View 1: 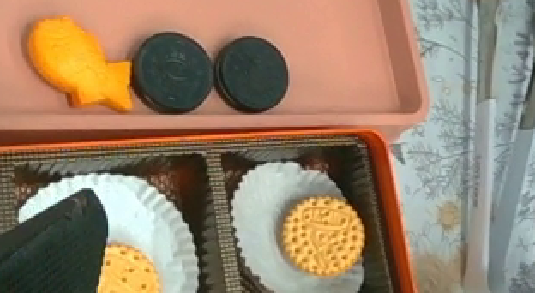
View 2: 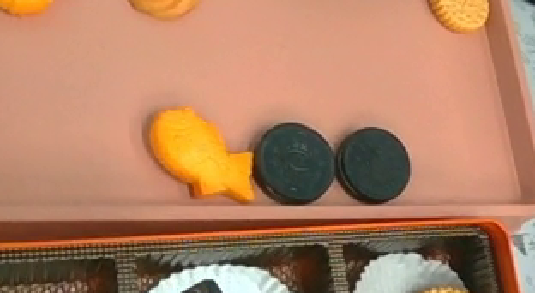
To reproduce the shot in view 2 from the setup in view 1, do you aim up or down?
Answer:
up
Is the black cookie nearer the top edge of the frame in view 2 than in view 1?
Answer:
no
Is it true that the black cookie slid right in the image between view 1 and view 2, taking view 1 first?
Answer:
yes
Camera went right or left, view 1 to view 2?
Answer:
left
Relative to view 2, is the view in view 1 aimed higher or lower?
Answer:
lower
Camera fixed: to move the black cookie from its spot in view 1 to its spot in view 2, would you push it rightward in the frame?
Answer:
yes
